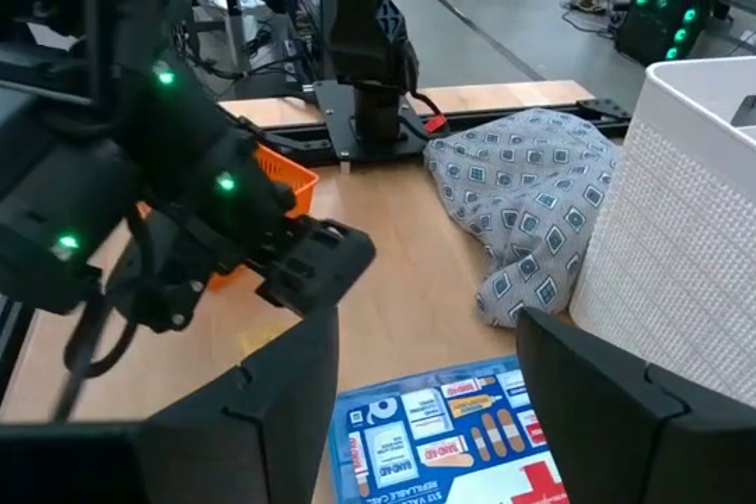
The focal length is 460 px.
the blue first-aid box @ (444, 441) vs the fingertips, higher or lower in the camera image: lower
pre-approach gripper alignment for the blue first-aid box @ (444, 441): 2.2 cm right, then 15.3 cm down
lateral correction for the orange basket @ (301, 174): 10.1 cm left
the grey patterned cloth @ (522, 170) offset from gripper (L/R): 12.6 cm right
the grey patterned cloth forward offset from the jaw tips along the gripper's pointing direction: 37.9 cm
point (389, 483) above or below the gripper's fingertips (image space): below
